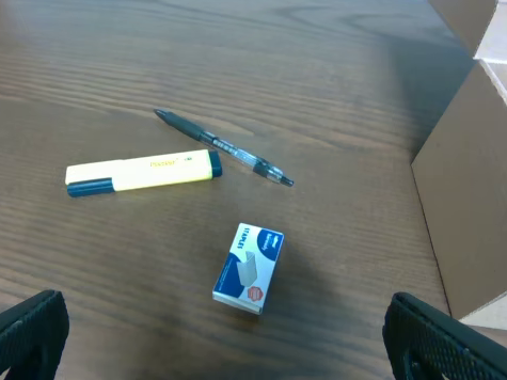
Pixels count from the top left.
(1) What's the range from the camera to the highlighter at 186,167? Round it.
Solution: 0.27 metres
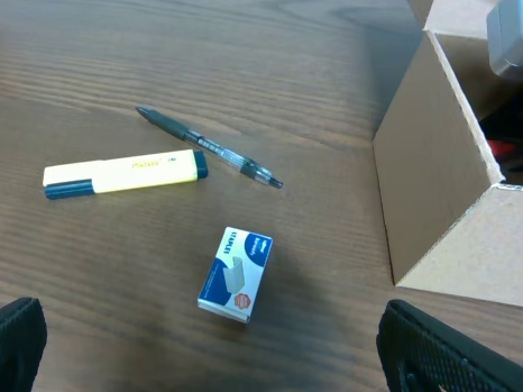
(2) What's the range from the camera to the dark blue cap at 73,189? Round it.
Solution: 0.26 metres
